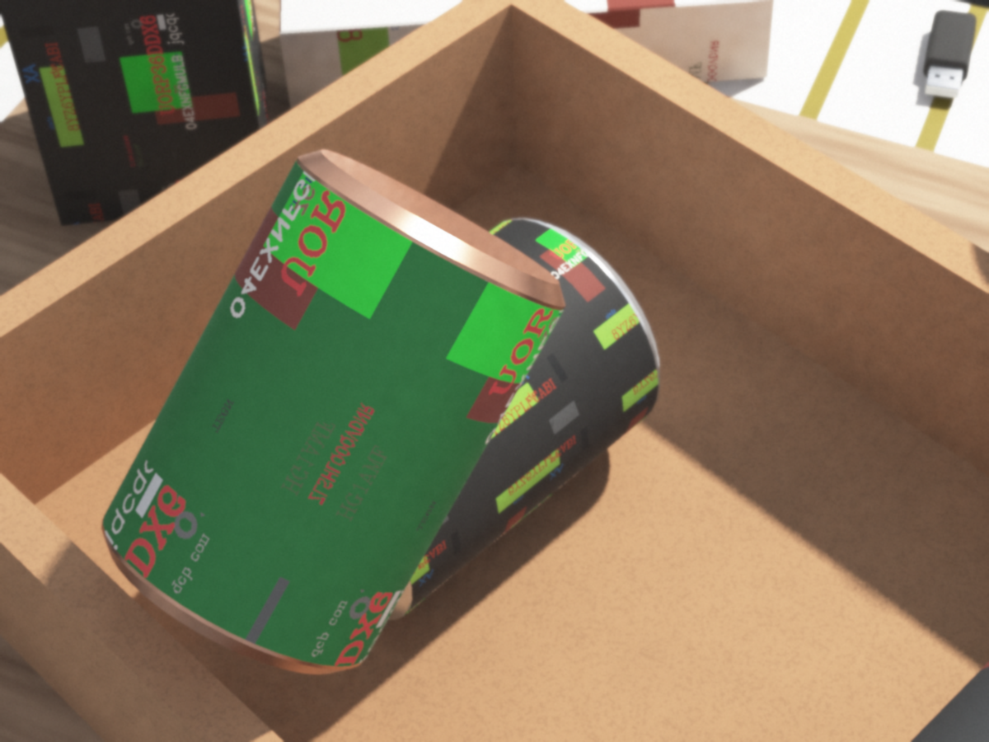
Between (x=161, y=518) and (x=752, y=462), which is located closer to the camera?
(x=161, y=518)

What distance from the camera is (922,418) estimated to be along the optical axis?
0.60 metres

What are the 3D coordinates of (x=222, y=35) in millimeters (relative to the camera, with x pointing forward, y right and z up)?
(631, -89, 109)

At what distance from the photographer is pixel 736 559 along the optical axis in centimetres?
57.8

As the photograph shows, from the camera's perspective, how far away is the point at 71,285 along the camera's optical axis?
1.847ft

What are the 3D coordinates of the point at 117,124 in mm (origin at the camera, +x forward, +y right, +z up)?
(654, -127, 83)

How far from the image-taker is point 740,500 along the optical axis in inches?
23.33

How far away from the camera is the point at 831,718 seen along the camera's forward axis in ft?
1.78

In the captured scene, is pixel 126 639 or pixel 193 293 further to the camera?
pixel 193 293

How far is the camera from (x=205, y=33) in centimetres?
63.0

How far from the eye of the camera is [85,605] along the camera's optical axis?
48.9 cm

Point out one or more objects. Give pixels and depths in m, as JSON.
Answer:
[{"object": "can", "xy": [328, 417], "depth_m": 0.440}]

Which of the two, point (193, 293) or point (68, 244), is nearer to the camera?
point (193, 293)

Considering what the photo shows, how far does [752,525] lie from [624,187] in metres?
0.13

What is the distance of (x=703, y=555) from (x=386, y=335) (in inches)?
7.03

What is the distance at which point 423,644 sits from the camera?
1.846 feet

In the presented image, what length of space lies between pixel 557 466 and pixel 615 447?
57mm

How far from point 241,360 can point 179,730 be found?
0.10m
